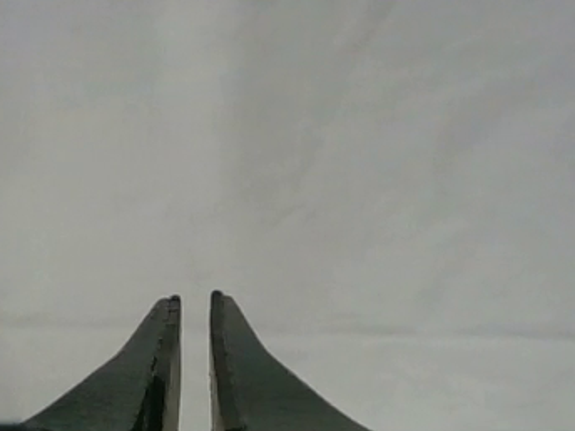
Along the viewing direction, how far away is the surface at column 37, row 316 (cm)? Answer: ~24.9 centimetres
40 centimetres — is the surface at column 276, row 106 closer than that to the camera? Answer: yes
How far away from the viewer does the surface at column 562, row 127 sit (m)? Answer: ~0.228 metres
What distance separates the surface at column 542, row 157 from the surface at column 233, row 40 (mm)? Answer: ~111 millimetres
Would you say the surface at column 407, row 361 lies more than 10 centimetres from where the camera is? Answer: yes
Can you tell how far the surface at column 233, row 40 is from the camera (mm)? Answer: ~206 millimetres
